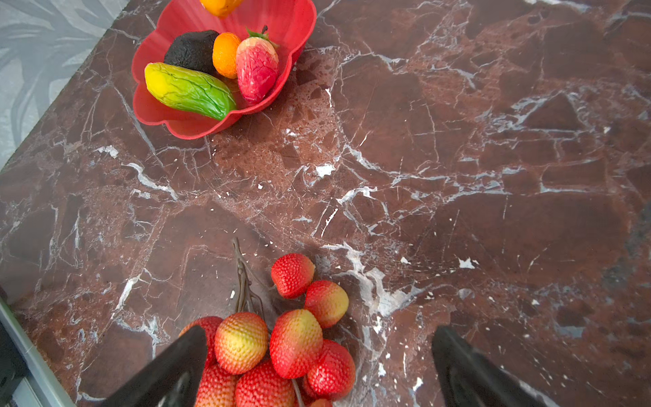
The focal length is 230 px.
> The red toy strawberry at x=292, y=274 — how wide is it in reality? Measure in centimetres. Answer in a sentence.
I'd put it at 3.7 cm.
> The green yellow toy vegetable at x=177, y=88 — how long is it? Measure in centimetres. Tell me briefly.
Best guess, 11.0 cm.
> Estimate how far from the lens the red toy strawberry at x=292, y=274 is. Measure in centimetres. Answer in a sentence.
Its depth is about 19.7 cm.
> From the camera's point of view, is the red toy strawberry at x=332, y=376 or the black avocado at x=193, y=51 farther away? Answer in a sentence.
The black avocado is farther.
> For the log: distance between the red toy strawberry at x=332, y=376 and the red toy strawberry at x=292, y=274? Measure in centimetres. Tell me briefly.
Best guess: 7.5 cm.
